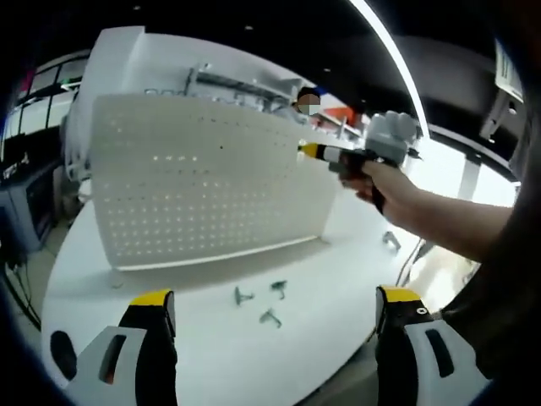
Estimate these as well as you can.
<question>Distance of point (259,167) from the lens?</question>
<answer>about 0.41 m</answer>
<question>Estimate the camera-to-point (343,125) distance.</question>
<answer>about 3.32 m</answer>
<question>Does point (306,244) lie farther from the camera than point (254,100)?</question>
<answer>no</answer>
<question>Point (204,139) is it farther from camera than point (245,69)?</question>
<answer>no</answer>
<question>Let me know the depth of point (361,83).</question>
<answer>about 2.64 m</answer>
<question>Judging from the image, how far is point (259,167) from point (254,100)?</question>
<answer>about 2.86 m</answer>
